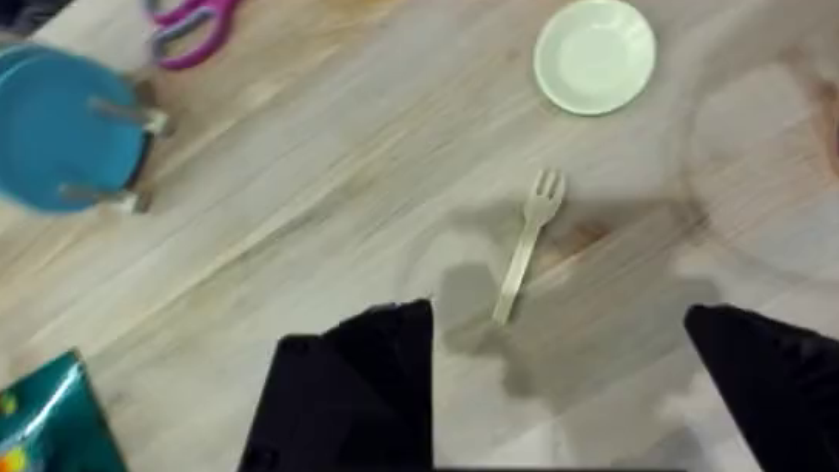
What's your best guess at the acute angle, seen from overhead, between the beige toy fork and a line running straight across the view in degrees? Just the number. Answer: 66
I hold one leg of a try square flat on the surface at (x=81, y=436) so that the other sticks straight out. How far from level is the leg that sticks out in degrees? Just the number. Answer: 89
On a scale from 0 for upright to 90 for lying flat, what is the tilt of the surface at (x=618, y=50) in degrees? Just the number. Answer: 86
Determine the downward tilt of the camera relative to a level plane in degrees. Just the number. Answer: 76
